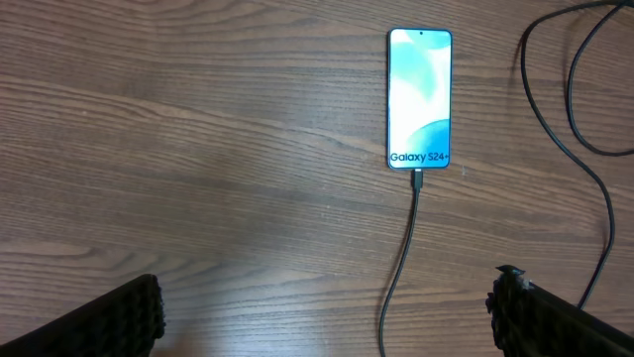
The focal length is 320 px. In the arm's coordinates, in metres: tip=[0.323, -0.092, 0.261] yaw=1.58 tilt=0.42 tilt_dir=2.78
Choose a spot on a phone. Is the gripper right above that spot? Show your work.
Phone: pixel (419, 46)
Where the gripper would land: (277, 194)
Error right in the picture ≈ 0.157 m
Error up in the picture ≈ 0.168 m
Picture right, in the arm's axes = (cos(yaw), sin(yaw)) = (cos(1.58), sin(1.58)) = (-0.009, 1.000)
Picture up, in the arm's axes = (-sin(yaw), cos(yaw)) = (-1.000, -0.009)
Move = error right * picture right + error up * picture up = 0.157 * (-0.009, 1.000) + 0.168 * (-1.000, -0.009) = (-0.169, 0.155) m
Target = tip + move = (0.323, -0.092) + (-0.169, 0.155) = (0.154, 0.063) m
Distance to move = sqrt((-0.169)^2 + 0.155^2) = 0.229 m
Lined up (within 0.02 m)? 0.229 >= 0.02, so no
